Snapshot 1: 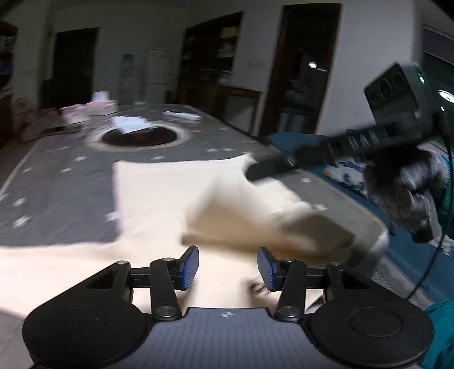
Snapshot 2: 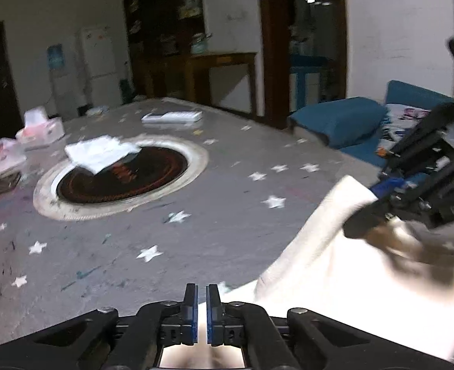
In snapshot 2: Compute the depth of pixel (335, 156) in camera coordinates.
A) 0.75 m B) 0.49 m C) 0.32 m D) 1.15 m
B
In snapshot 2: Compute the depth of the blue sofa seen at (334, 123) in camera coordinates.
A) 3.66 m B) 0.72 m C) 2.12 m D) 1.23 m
D
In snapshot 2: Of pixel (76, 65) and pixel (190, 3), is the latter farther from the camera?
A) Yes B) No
B
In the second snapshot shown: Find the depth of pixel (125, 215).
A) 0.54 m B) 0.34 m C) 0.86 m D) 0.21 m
B
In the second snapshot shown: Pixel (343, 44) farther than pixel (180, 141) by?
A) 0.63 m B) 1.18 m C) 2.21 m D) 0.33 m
B
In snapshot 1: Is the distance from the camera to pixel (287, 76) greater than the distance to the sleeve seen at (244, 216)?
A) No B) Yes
B
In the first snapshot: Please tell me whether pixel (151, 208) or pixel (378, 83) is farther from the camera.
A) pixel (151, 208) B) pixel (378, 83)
A
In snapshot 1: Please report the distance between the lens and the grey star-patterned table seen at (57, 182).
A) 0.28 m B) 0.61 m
A
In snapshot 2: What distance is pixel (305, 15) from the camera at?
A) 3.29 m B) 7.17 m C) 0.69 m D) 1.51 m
A
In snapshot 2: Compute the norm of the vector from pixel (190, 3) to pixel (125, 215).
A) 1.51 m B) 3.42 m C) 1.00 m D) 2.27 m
B
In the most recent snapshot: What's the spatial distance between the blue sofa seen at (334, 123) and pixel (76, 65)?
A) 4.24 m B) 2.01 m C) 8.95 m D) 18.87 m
A
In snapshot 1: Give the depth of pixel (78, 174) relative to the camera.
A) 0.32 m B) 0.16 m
A
